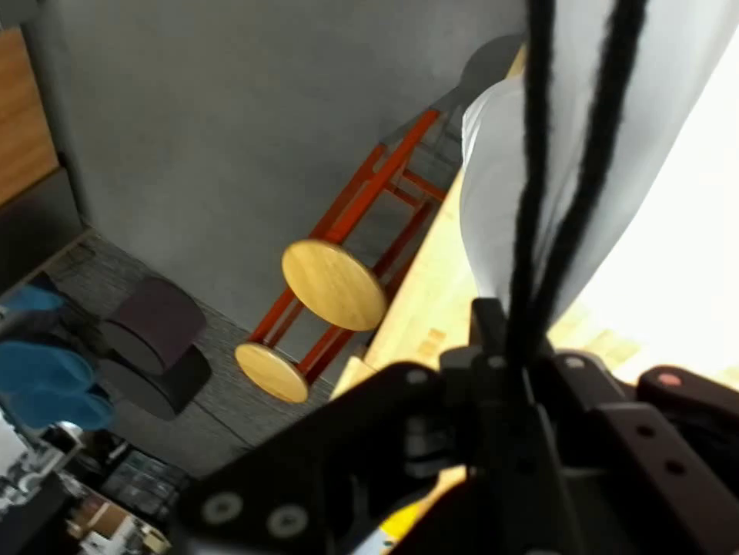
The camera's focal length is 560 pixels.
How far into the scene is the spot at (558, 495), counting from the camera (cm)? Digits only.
7.7

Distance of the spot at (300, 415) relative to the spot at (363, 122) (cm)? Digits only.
262.8

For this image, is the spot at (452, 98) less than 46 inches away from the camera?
No.

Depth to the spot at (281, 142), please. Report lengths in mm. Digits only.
2376

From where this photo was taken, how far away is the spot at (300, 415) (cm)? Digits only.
413.3

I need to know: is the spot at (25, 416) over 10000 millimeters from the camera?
No.

